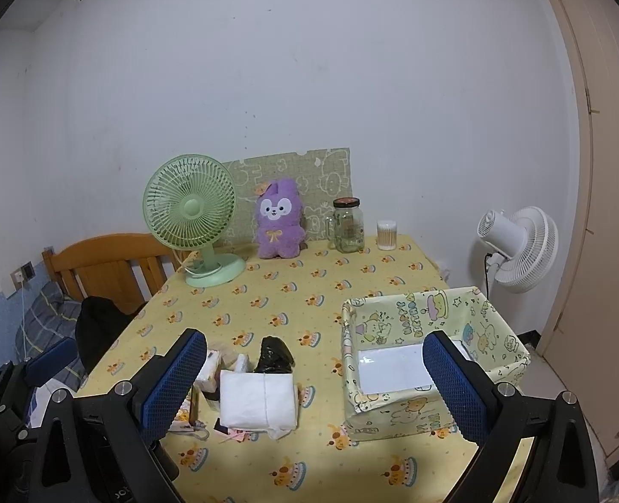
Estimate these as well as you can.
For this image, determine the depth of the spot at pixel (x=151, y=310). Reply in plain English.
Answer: 52.9 centimeters from the camera.
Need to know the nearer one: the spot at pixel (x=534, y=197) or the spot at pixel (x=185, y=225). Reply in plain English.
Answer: The spot at pixel (x=185, y=225).
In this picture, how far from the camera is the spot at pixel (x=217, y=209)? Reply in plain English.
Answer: Close to 54.7 centimeters.
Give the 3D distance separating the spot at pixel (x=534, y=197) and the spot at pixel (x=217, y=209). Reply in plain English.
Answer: I get 108.5 centimeters.
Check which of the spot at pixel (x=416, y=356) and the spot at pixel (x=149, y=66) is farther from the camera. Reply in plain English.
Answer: The spot at pixel (x=149, y=66) sits farther back.
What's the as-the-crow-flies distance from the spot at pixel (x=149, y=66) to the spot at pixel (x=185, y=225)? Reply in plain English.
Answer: It comes to 62.4 centimeters.
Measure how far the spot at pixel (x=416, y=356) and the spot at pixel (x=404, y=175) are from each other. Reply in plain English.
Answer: It comes to 57.3 centimeters.
